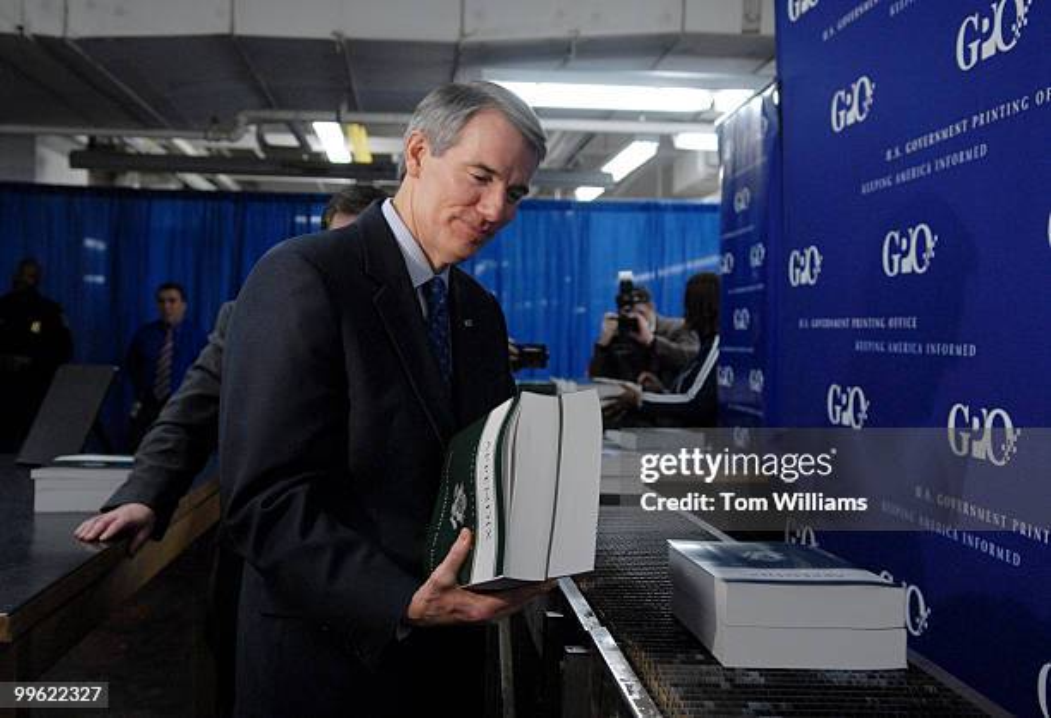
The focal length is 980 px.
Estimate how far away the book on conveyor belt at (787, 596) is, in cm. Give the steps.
Endpoints: (670, 602), (906, 610)
Physical size ≈ 24.1 cm
Size in the image = √((906 - 670)² + (610 - 602)²) = 236 px
Distance from the camera = focal length × physical size / size in the image = 980 × 24.1 / 236 = 100.1 cm
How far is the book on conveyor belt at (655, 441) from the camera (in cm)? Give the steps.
Endpoints: (604, 440), (706, 440)
Physical size ≈ 27.2 cm
Size in the image = 706 - 604 = 102 px
Distance from the camera = focal length × physical size / size in the image = 980 × 27.2 / 102 = 261.3 cm
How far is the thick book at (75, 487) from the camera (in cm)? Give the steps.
Endpoints: (30, 472), (130, 472)
Physical size ≈ 20.5 cm
Size in the image = 130 - 30 = 100 px
Distance from the camera = focal length × physical size / size in the image = 980 × 20.5 / 100 = 200.9 cm
